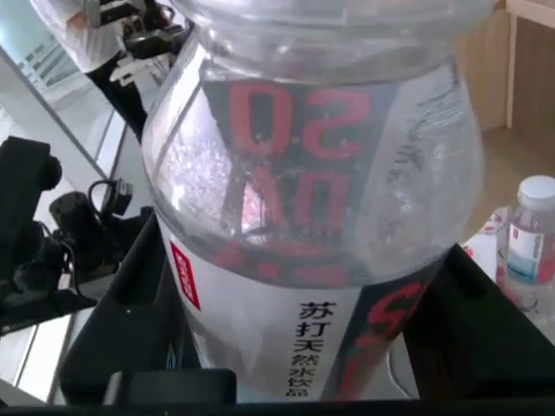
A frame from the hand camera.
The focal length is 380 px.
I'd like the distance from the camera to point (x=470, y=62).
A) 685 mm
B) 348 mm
A
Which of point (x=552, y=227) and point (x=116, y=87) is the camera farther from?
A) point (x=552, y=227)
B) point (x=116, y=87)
B
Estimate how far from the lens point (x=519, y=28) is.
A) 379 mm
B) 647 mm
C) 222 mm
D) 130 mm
B
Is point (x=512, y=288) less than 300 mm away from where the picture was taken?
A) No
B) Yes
A
